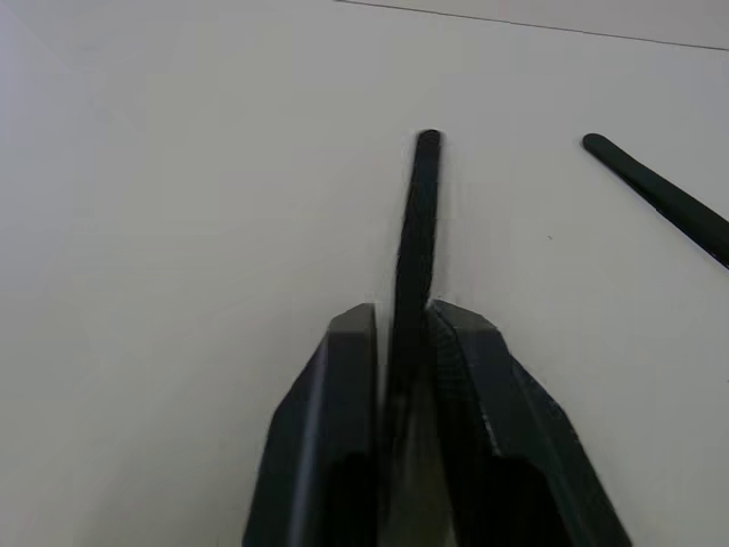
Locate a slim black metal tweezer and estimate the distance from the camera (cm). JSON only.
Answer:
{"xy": [416, 218], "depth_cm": 11.2}

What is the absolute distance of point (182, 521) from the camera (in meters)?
0.073

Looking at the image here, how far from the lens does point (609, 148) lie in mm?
133

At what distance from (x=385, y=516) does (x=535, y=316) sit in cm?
5.1

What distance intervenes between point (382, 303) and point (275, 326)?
24mm

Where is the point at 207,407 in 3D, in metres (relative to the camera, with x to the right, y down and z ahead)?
(-0.030, 0.026, 0.084)

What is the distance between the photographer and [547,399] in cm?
6.6

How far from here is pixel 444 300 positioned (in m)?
0.099

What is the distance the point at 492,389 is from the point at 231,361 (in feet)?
0.170

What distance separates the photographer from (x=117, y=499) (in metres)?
0.075

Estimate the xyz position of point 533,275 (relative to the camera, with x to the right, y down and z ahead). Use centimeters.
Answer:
(3.9, 0.1, 10.3)

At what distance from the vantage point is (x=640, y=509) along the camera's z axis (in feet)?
0.241

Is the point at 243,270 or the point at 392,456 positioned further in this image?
the point at 243,270

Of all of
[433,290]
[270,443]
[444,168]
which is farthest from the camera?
[444,168]

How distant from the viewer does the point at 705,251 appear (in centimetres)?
11.0

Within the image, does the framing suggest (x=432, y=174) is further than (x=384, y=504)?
Yes

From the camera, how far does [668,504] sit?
74mm

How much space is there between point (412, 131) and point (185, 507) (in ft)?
0.368
